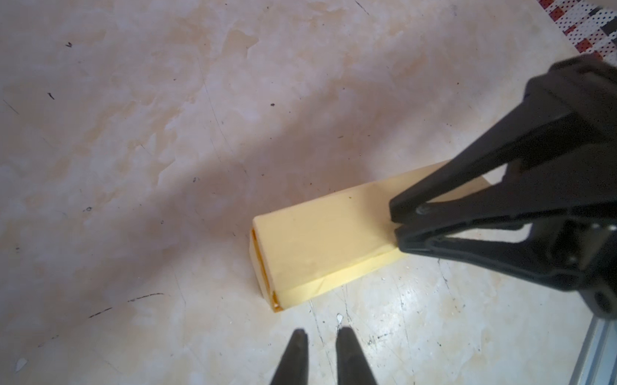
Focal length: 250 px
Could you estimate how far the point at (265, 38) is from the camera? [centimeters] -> 28.1 cm
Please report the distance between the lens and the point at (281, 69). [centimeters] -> 27.6 cm
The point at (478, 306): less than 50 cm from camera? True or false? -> true
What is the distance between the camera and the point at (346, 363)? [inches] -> 2.9 in
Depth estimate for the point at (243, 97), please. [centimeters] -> 25.8 cm
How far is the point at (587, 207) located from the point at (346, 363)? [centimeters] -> 9.4 cm
